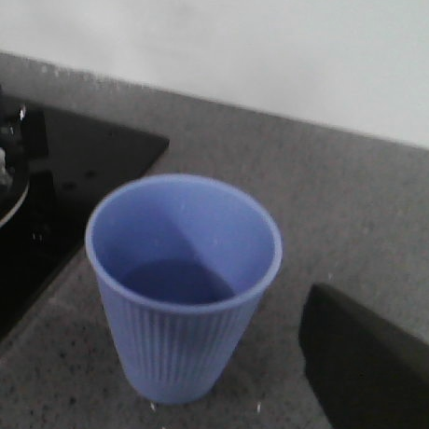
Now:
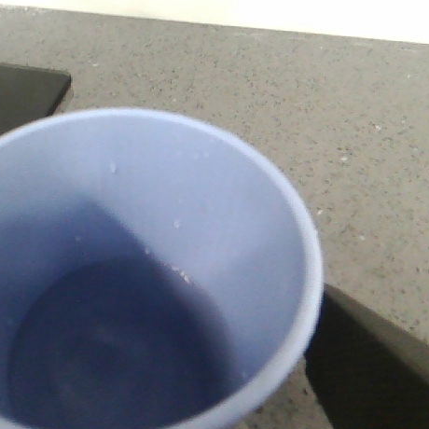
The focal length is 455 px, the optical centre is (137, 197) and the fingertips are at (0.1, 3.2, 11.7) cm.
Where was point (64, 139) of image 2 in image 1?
[161, 190]
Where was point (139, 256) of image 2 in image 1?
[190, 258]
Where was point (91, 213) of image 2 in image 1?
[168, 229]
